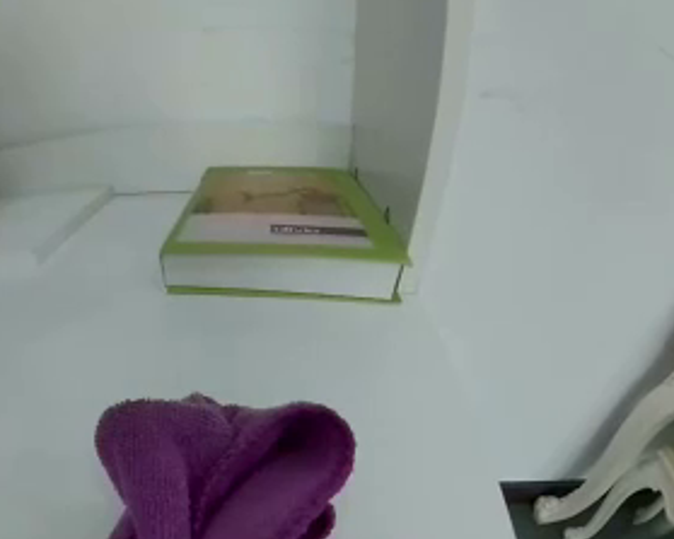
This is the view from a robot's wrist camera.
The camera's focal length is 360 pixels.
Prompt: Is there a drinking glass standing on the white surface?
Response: No, there is no drinking glass on the white surface.

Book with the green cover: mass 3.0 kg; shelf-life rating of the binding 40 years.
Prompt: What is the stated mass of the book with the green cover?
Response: The stated mass of the book is 3.0 kg.

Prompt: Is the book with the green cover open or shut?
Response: Shut

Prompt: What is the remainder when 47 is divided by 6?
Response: The remainder when 47 is divided by 6 is 5.

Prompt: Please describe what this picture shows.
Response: The picture shows a thick book with a green cover lying on a white surface beside an upright panel, with a crumpled purple cloth in the foreground and pale curved, ornate shapes at the lower right.

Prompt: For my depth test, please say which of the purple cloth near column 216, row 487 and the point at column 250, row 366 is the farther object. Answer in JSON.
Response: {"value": "point at column 250, row 366"}

